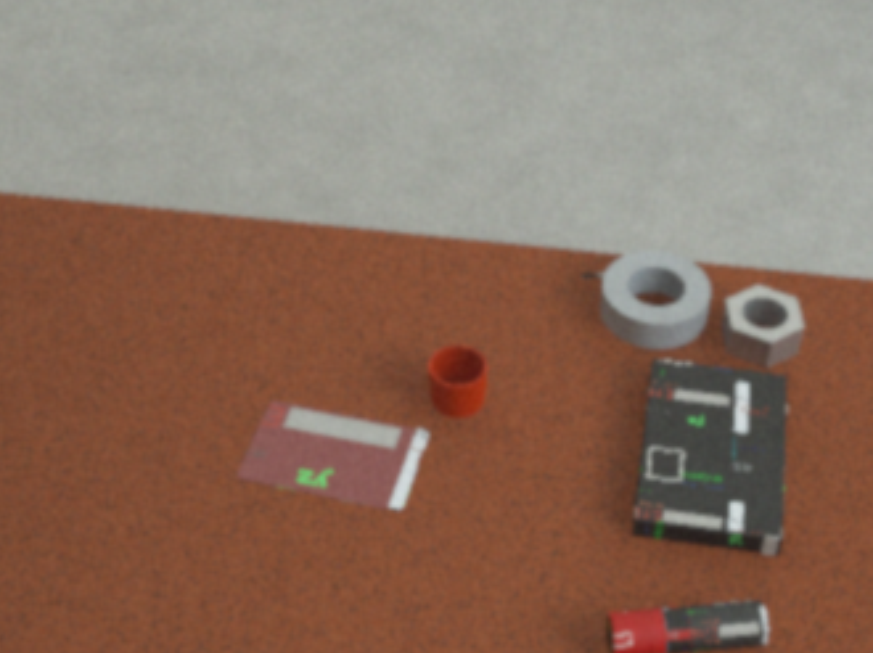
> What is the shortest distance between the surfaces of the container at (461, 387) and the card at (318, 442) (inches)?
~0.6 inches
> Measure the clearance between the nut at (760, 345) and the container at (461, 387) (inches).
~5.3 inches
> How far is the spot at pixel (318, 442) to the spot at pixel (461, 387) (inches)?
~3.1 inches
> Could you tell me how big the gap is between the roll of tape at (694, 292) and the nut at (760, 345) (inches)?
~0.4 inches
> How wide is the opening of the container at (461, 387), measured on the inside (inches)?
~1.1 inches
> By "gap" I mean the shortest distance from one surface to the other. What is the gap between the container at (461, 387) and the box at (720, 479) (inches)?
~3.3 inches
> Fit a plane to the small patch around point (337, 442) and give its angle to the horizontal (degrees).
~0 deg
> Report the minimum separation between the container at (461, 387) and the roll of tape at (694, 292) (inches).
~3.3 inches
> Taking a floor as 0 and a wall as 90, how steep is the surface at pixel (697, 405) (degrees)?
~0 deg
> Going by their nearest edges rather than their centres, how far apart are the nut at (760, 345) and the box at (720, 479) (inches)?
~0.6 inches
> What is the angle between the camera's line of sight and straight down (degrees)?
~45 deg
